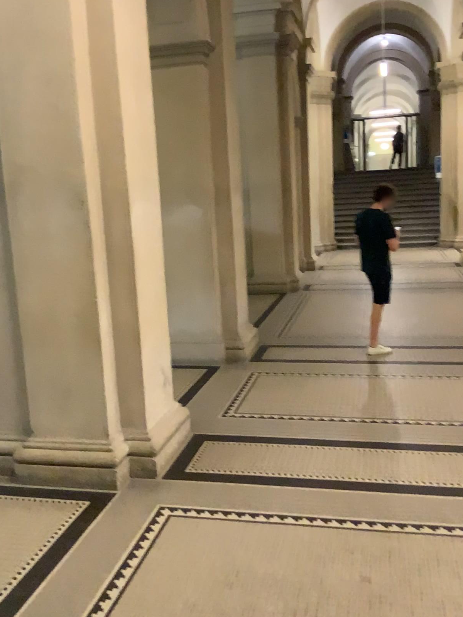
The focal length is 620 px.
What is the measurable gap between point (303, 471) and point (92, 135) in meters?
2.45

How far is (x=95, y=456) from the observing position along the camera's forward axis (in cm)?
394

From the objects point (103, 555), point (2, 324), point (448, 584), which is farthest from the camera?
point (2, 324)

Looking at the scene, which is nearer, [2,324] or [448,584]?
[448,584]

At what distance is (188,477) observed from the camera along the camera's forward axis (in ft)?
13.1

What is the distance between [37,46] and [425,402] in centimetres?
375

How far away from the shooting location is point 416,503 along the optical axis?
11.5 ft

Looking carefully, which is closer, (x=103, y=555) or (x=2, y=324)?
(x=103, y=555)

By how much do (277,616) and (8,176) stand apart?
2789 mm

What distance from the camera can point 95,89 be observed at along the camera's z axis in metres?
3.62

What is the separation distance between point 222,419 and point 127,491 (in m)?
1.24

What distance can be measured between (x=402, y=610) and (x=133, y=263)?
2.38 meters

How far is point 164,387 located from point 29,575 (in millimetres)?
1553

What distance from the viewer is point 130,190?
3.77m

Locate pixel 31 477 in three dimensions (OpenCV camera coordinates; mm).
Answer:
(-1266, 1069, 4003)

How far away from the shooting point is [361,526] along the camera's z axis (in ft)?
10.9

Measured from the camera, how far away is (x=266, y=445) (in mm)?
4404

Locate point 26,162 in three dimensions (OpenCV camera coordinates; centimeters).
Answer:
(-122, -87, 367)

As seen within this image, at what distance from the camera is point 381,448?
13.8 feet

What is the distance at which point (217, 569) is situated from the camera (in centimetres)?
302

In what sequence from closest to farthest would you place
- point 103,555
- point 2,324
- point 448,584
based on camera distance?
point 448,584, point 103,555, point 2,324

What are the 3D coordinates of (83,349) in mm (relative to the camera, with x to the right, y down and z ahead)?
(-909, 254, 3849)
